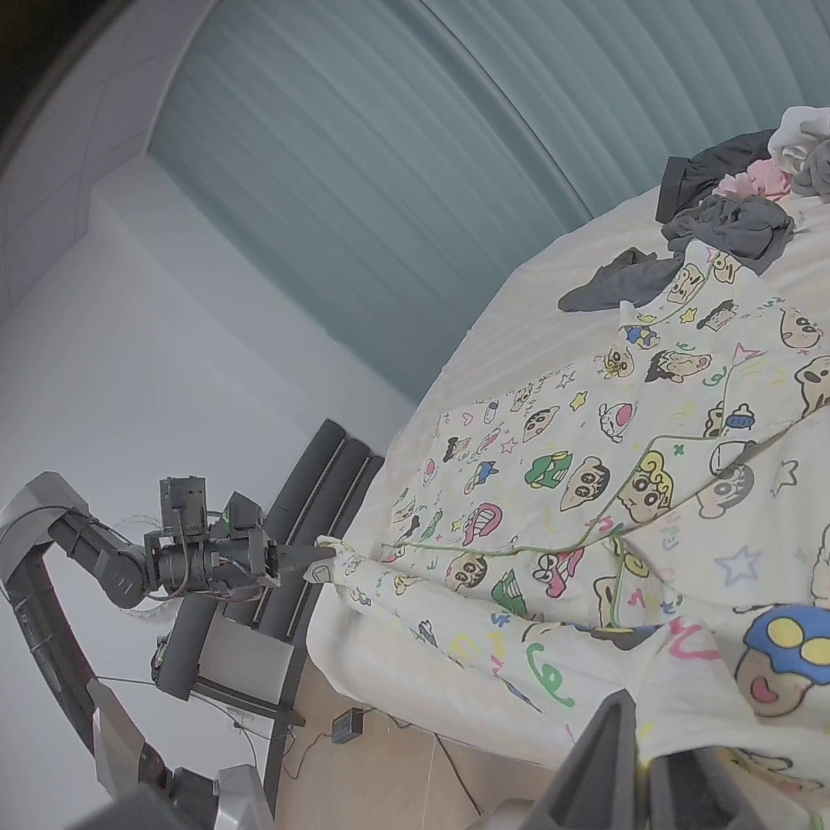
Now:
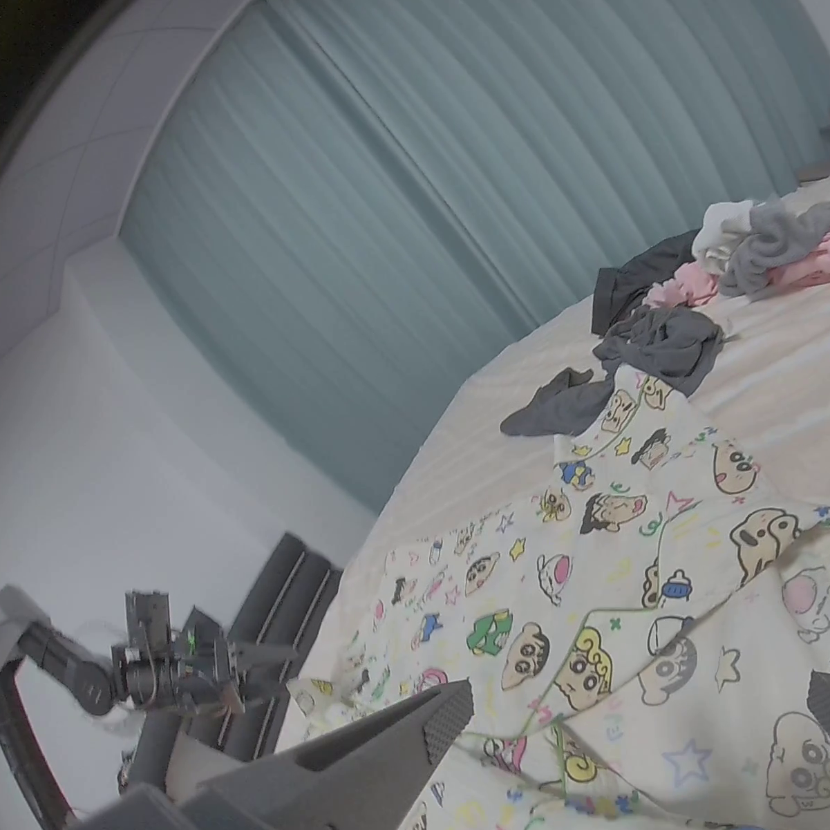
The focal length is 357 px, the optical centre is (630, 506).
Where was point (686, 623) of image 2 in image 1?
[748, 446]
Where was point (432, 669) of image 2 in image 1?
[487, 505]
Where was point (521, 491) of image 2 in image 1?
[582, 354]
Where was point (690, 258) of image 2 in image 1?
[765, 154]
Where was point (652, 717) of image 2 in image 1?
[707, 528]
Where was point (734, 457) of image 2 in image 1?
[800, 321]
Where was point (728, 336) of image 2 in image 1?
[798, 229]
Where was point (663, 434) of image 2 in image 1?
[731, 304]
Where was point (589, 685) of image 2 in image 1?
[649, 501]
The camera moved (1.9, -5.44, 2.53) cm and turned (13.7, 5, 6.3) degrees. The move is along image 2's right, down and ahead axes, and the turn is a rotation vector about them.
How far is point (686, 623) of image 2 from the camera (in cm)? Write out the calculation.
Match in image 1: (748, 446)
Lens distortion: small
With the camera's turn undone = (748, 446) rotated by (-13.7, -5, -6.3) degrees = (710, 522)
Disparity in y = 522 − 623 = -101 px
Pixels from centre = 522 − 506 = 16 px
Depth = (focal length × move down − pixels from centre × move ahead) / disparity = (357 × (-5.44) − 16 × 2.53) / (-101) = (-1942.08 − 40.48) / (-101) = -1982.56 / (-101) = 19.6 cm
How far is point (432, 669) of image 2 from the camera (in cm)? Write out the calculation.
Match in image 1: (487, 505)
Lens distortion: too large to triangulate
Depth by eye ≈ 28.3 cm
